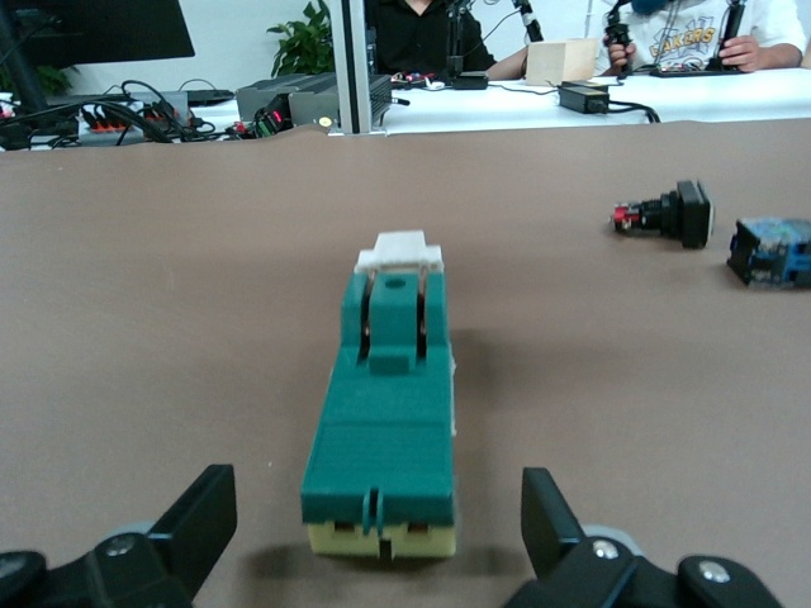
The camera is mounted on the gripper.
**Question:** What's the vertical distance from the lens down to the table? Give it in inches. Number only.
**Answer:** 6

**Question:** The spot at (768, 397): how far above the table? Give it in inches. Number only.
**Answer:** 0

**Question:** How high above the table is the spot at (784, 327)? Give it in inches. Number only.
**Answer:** 0

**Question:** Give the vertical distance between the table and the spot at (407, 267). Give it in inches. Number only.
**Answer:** 2

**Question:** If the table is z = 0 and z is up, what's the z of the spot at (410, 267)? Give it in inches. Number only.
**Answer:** 2

